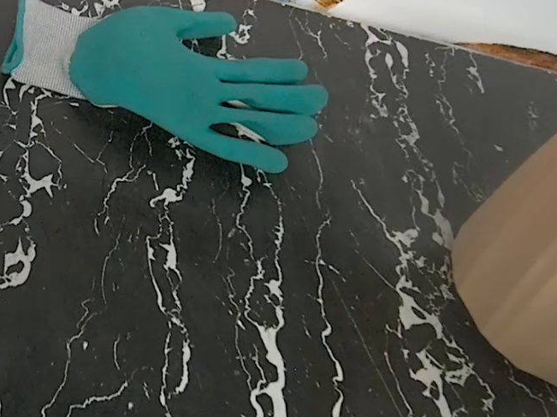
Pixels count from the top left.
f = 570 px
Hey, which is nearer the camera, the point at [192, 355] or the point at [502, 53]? the point at [192, 355]
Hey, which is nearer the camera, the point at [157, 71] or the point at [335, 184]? the point at [157, 71]
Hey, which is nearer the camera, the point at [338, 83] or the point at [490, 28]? the point at [338, 83]
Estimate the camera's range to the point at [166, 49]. 0.388 m
